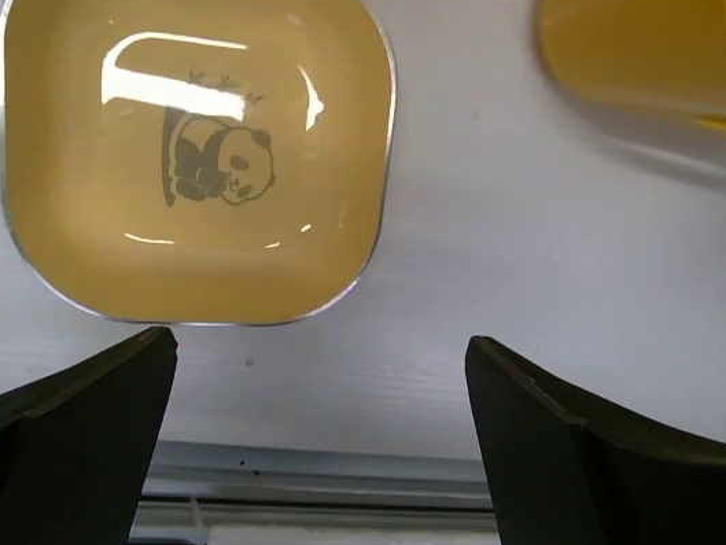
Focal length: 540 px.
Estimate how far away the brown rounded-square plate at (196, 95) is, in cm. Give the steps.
Physical size ≈ 15.4 cm
Edges: (3, 135), (390, 135)
Size in pixels = 390 − 3 = 387 px
Distance from the camera = focal length × physical size ÷ size in pixels = 540 × 15.4 ÷ 387 = 21.5 cm
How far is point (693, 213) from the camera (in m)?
0.305
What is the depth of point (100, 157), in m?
0.225
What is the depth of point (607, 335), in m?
0.311
